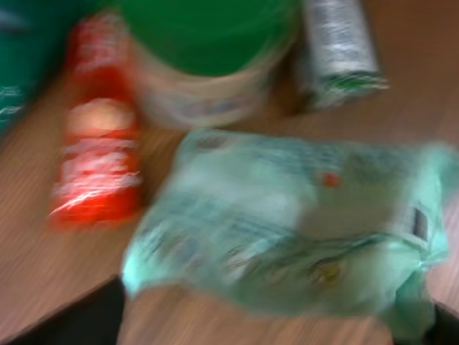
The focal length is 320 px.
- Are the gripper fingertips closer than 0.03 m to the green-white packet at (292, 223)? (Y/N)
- N.
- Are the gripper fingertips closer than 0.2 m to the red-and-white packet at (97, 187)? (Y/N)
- Y.
